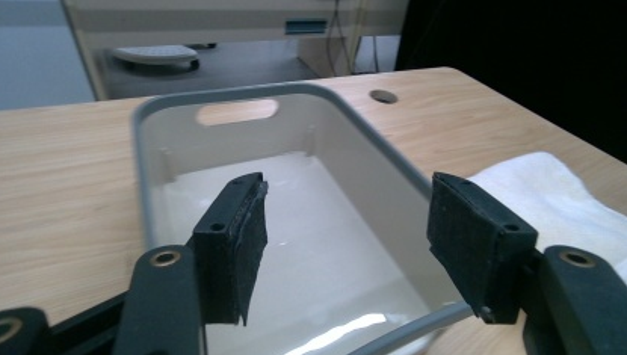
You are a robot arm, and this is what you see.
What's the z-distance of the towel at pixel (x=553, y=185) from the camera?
About 34.0 centimetres
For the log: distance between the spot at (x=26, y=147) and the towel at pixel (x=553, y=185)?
About 56.4 centimetres
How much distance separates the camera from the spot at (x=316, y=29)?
About 156.1 centimetres
